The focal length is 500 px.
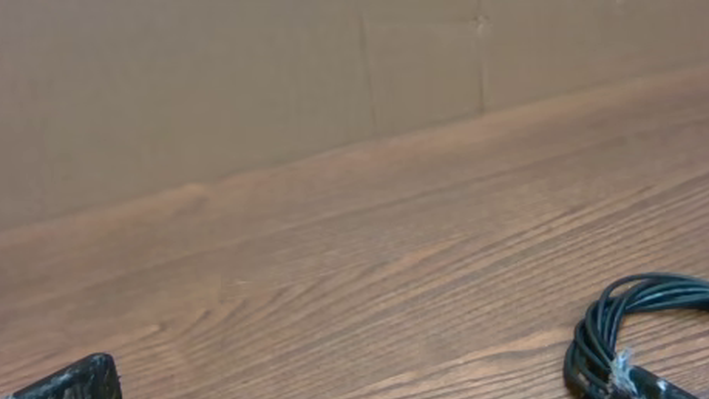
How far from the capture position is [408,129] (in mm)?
649

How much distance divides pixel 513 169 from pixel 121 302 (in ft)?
1.280

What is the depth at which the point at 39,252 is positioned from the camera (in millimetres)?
527

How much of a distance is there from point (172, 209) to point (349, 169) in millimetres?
203

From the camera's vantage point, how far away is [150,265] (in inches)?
18.58

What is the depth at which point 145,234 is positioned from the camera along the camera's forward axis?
0.524m

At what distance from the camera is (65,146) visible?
570mm

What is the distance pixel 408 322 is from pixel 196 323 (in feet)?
0.536

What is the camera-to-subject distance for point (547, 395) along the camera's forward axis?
28.0cm

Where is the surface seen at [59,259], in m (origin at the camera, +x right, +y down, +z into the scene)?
(-0.296, 0.060, 0.510)

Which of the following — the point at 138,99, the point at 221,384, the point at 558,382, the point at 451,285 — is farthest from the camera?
the point at 138,99

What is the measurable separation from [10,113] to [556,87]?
2.159ft

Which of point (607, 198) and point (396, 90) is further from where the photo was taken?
point (396, 90)

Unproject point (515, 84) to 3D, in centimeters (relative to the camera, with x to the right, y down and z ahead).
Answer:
(21.3, -15.2, 65.9)

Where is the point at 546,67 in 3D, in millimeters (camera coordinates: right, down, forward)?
(254, -175, 659)

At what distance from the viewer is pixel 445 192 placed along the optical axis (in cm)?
49.6

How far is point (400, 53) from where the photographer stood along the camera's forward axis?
0.608m

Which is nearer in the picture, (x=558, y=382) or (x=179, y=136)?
(x=558, y=382)

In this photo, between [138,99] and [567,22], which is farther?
[567,22]

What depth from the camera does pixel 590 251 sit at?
381 millimetres

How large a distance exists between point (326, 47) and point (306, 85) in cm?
5.0

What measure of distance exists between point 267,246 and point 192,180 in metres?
0.206

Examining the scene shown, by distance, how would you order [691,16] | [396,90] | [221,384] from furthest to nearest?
[691,16], [396,90], [221,384]
